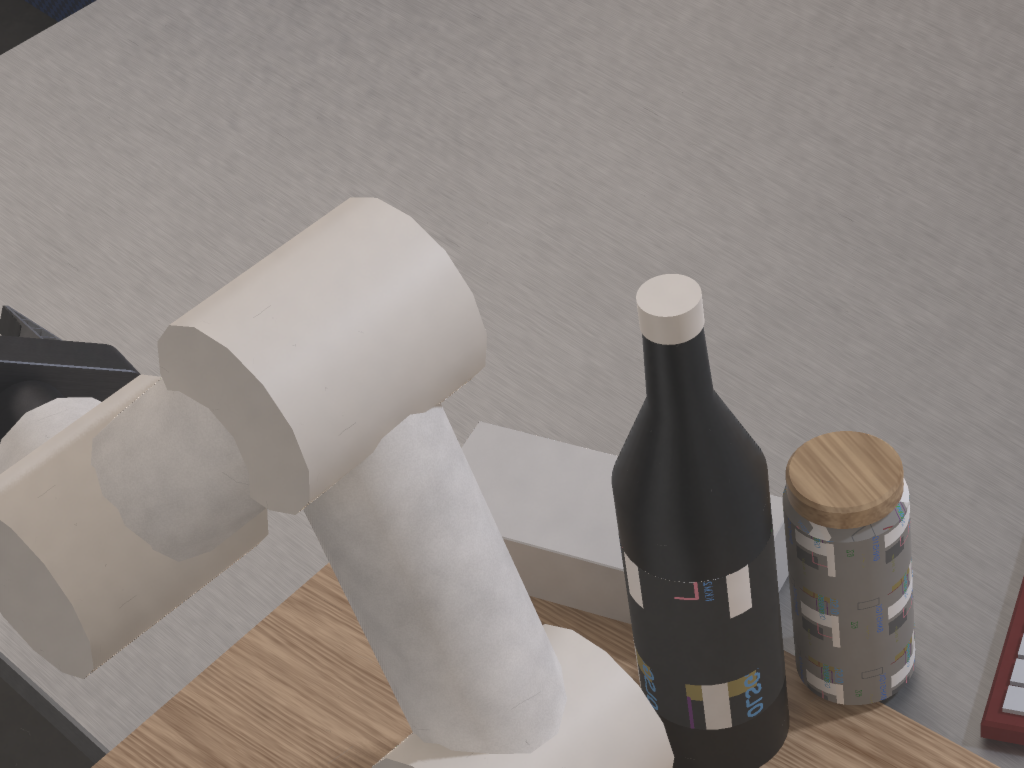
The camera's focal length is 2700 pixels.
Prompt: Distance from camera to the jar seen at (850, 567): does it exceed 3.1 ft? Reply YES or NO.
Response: YES

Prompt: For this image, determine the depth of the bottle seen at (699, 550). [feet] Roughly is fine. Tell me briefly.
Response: Roughly 4 ft from the viewpoint.

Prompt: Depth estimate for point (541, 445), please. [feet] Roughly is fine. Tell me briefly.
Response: Maybe 5 ft.

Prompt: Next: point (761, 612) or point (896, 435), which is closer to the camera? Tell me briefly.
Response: Closer: point (761, 612)

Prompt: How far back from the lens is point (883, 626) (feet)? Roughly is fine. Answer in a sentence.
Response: Point (883, 626) sits about 5 ft away.

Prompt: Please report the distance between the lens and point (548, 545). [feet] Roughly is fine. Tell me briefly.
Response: Around 5 ft.

